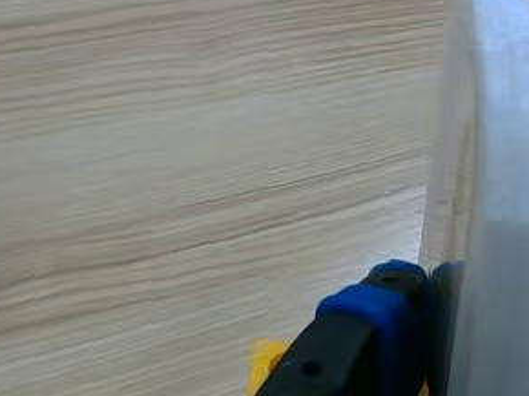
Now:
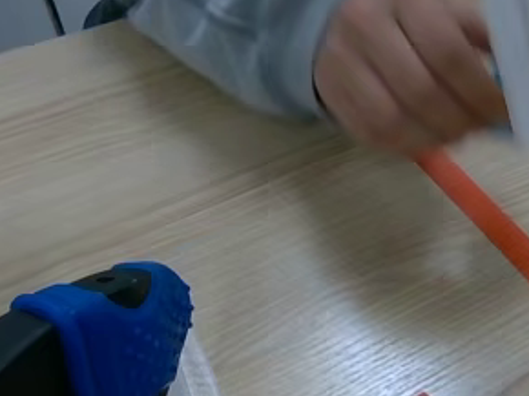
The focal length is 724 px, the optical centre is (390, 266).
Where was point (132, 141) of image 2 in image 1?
[189, 91]
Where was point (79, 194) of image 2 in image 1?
[90, 164]
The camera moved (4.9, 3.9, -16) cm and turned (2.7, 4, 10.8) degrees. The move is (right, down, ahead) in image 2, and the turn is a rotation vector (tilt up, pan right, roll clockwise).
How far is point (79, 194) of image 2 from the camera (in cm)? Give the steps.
In image 1: (90, 164)
Lens distortion: small
With the camera's turn undone = (90, 164) rotated by (-2.7, -4, -10.8) degrees = (19, 260)
Disparity in y = 260 − 194 = 66 px
Pixels from centre = 260 − 266 = -6 px
Depth = (focal length × move down − pixels from centre × move ahead) ÷ disparity = (724 × 3.9 − (-6) × (-16)) ÷ 66 = (2823.6 − 96) ÷ 66 = 2727.6 ÷ 66 = 41.3 cm
